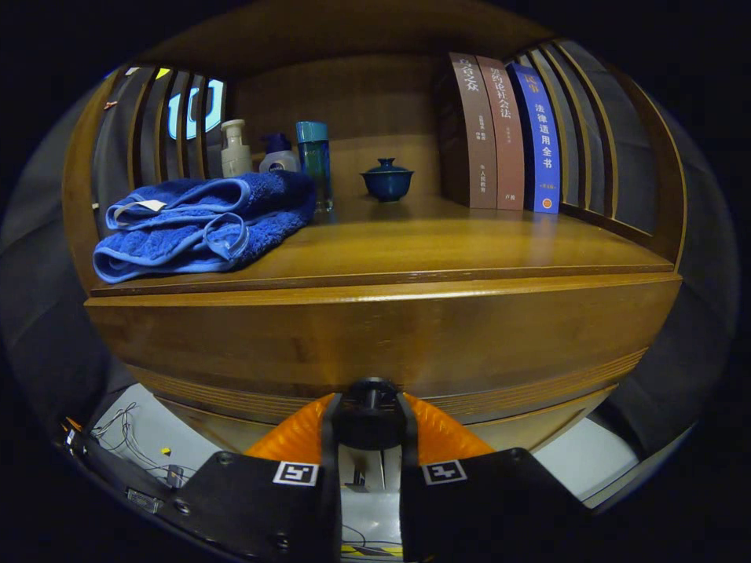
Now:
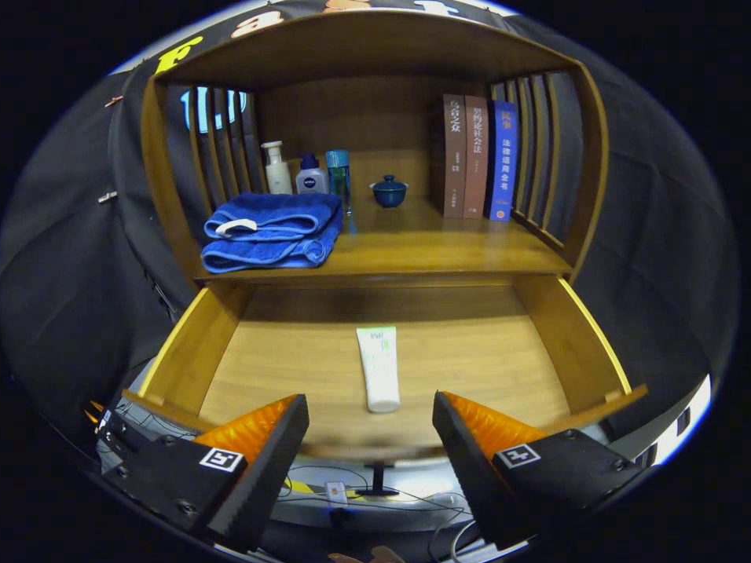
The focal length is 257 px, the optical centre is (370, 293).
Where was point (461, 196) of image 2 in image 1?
[492, 176]
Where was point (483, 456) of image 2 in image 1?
on the gripper
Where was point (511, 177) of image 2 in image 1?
[553, 155]
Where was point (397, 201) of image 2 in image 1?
[399, 191]
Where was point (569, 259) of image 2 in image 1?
[664, 252]
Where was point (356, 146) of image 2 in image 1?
[343, 131]
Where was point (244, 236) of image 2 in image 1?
[141, 223]
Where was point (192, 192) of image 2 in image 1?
hidden
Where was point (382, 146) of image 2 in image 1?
[376, 131]
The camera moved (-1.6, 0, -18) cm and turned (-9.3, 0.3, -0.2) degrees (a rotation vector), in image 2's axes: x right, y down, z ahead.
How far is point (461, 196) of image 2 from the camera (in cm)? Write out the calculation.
Match in image 1: (492, 176)
Lens distortion: too large to triangulate
Estimated depth: about 39.8 cm
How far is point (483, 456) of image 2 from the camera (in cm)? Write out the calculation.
Match in image 1: it moves with the camera, so can't triangulate
Estimated depth: about 6.9 cm
